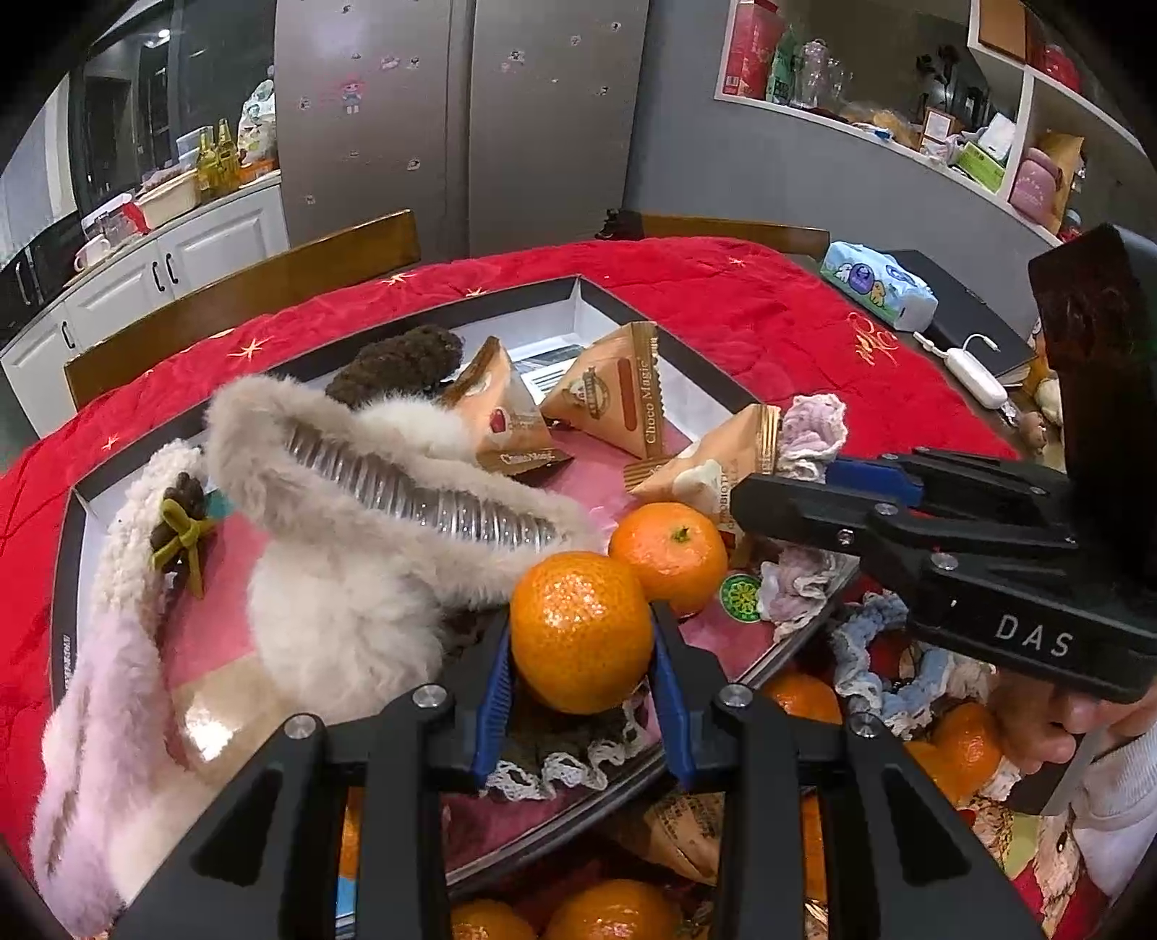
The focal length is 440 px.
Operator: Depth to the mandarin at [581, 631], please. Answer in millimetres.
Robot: 91 millimetres
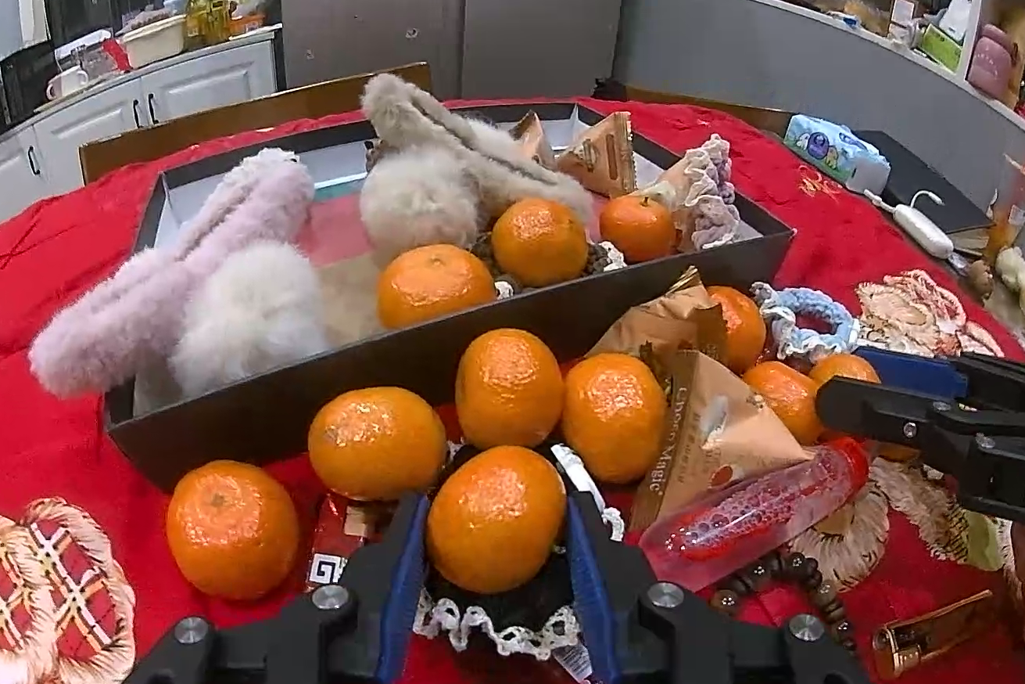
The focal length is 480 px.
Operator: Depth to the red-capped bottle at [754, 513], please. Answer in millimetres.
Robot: 123 millimetres
